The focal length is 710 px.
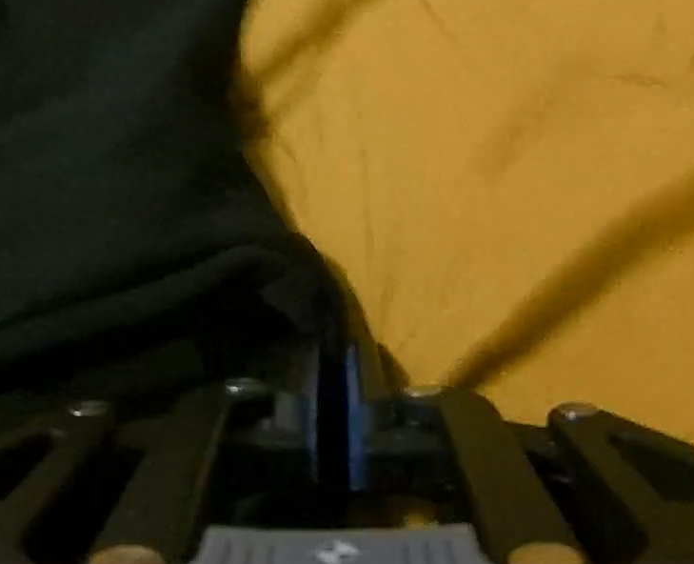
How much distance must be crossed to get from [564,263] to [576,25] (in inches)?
2.71

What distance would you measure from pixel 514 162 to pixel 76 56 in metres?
0.223

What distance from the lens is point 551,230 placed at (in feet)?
0.467

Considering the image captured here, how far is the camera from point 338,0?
0.766 feet

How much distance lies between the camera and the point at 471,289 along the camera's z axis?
0.147 m

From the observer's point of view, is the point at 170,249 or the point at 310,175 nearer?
the point at 170,249

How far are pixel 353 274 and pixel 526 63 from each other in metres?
0.068

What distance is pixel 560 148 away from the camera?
0.150 m

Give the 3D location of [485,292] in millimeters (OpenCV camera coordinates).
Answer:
(28, 2, 145)

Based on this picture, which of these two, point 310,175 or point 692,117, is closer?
point 692,117

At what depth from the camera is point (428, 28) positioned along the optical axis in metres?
0.198

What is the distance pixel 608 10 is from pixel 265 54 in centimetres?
12.2

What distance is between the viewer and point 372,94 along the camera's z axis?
0.649ft

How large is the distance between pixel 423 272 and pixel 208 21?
0.147m

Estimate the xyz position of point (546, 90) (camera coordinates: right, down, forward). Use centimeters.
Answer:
(4.8, -4.5, 16.1)

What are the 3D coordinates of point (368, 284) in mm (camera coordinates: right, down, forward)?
(5, 1, 165)

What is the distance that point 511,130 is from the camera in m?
0.161

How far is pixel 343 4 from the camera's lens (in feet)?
0.757

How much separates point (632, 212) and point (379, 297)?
5.9 cm

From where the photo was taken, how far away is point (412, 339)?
0.151m
